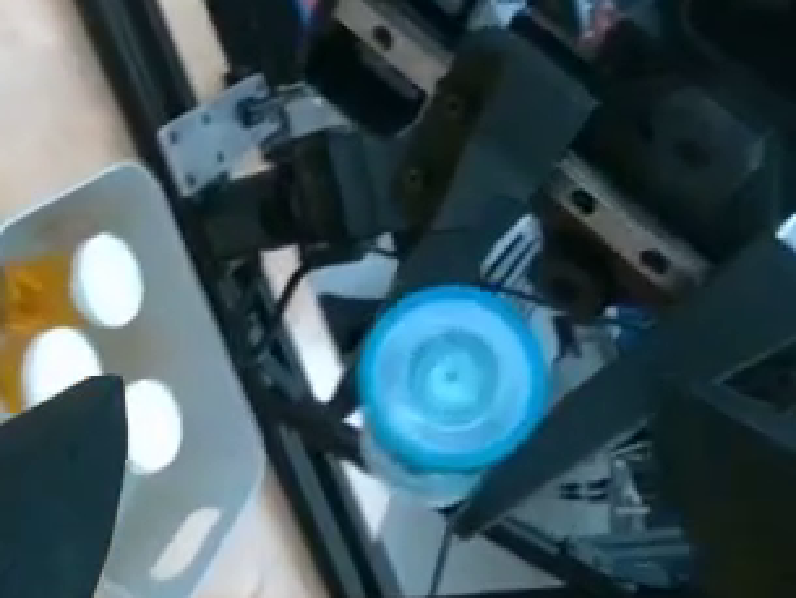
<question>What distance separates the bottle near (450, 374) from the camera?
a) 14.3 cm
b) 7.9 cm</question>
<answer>a) 14.3 cm</answer>
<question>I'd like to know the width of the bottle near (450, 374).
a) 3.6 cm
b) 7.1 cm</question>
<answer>a) 3.6 cm</answer>
